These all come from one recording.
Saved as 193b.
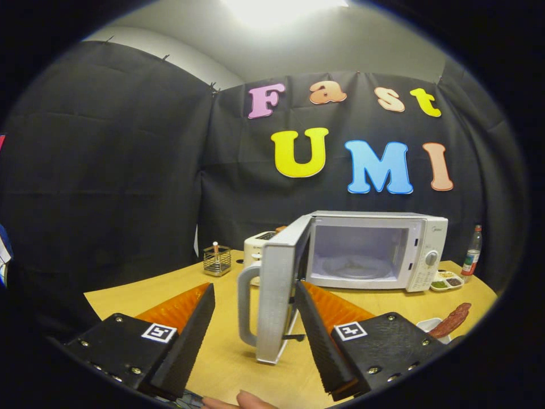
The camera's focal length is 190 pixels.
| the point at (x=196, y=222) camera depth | 40 inches |
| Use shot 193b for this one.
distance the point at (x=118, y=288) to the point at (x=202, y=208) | 29 inches |
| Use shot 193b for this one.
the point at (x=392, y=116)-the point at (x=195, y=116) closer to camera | the point at (x=392, y=116) |
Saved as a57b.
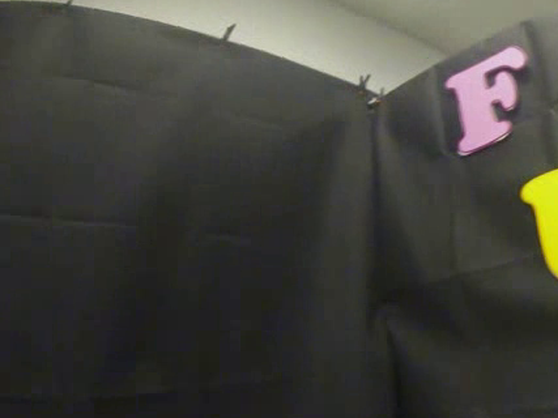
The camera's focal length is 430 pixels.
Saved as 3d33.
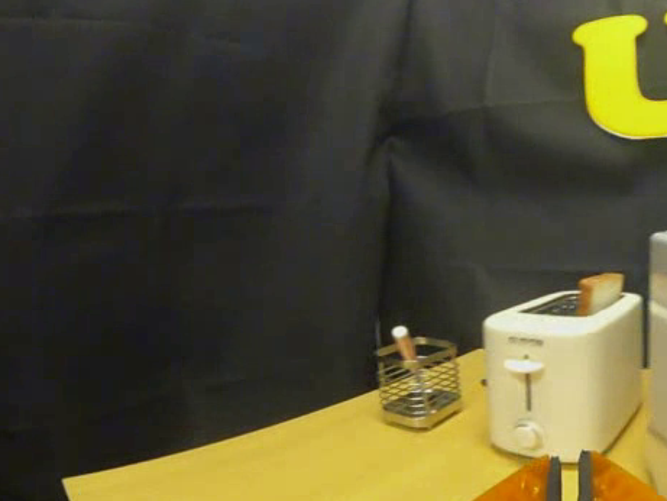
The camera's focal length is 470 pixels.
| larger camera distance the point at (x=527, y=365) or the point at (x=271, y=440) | the point at (x=271, y=440) |
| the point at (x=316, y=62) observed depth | 39 inches |
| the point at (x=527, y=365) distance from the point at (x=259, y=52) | 35 inches |
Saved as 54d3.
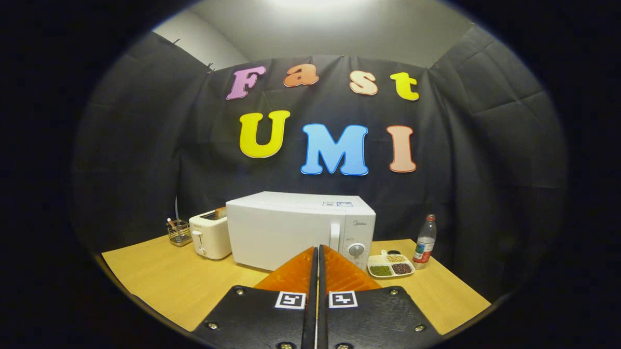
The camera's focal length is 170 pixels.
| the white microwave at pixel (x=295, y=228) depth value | 16 inches |
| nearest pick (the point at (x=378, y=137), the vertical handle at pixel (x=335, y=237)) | the vertical handle at pixel (x=335, y=237) |
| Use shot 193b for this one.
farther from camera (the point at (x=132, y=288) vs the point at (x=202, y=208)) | the point at (x=202, y=208) |
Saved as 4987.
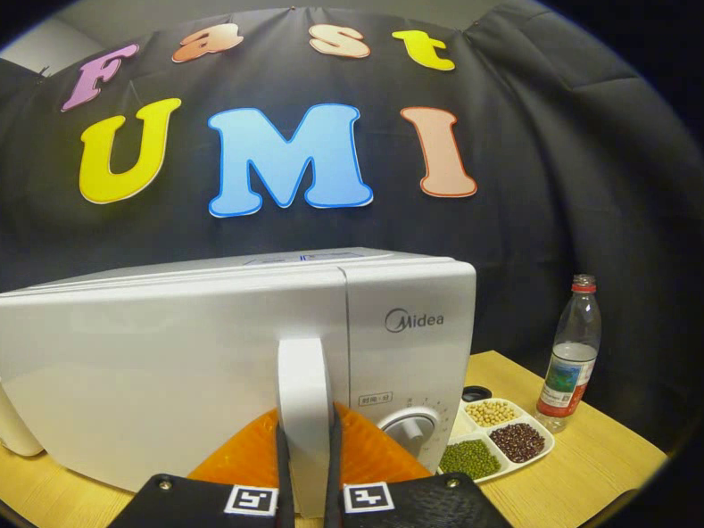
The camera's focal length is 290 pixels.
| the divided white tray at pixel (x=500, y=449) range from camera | 9 inches |
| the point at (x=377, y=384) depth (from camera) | 5 inches |
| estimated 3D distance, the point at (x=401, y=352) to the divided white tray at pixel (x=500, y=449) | 9 inches |
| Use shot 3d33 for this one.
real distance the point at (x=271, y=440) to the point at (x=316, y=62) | 33 inches |
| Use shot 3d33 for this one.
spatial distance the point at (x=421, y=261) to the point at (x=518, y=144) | 14 inches |
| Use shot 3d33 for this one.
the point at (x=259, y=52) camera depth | 37 inches |
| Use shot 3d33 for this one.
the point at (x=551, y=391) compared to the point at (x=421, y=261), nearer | the point at (x=551, y=391) |
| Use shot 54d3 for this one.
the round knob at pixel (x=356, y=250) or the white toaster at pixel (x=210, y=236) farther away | the white toaster |
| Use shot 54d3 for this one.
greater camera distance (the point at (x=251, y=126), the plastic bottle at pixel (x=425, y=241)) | the point at (x=251, y=126) |
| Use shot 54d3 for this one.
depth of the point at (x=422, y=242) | 15 inches |
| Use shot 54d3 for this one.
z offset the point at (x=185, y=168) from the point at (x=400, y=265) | 19 inches |
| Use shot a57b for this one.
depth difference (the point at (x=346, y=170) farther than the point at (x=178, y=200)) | 8 inches |
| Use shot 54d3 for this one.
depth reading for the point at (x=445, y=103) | 29 inches |
